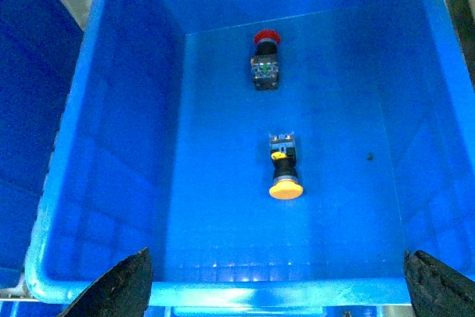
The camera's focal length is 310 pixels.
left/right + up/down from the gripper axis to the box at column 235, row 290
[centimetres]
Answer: You'd move 1.8 cm to the left and 8.5 cm down.
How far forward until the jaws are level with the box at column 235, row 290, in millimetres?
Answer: Close to 65 mm.
